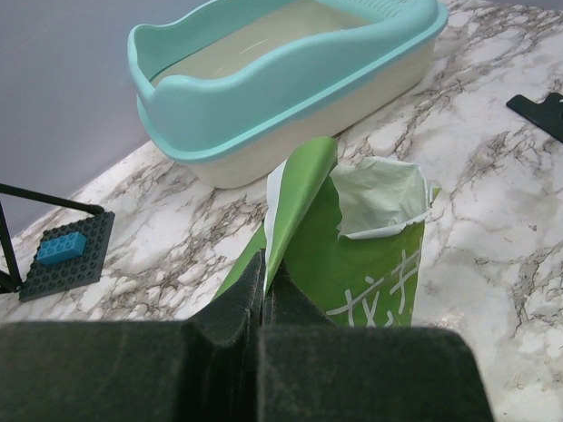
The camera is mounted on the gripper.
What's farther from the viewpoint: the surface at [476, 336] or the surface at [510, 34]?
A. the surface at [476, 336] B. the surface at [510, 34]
B.

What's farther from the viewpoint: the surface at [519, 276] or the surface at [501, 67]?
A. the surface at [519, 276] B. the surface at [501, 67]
B.

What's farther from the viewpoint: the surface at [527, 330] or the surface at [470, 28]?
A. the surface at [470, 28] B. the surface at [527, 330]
A.

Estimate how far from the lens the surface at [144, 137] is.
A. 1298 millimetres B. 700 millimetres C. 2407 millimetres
B.

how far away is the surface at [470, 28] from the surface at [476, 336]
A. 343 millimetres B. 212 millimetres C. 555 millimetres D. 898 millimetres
C.

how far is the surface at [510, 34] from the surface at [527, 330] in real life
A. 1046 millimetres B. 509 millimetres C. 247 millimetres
B.

